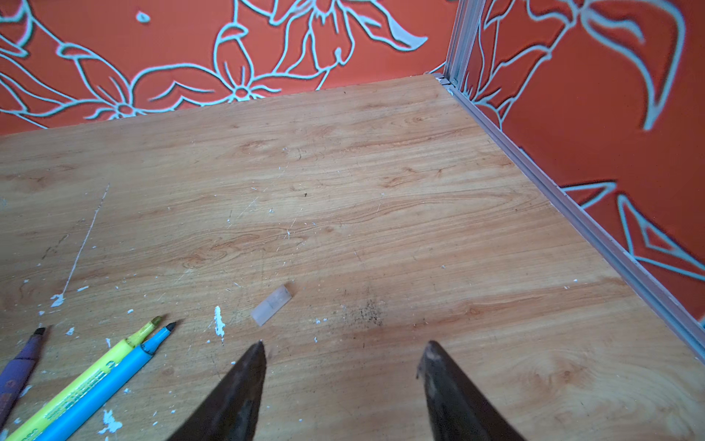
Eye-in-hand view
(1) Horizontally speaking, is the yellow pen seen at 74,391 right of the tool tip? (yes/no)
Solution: no
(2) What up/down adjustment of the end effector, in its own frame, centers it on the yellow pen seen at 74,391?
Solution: down: 0.109 m
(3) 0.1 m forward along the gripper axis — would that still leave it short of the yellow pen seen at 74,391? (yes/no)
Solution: no
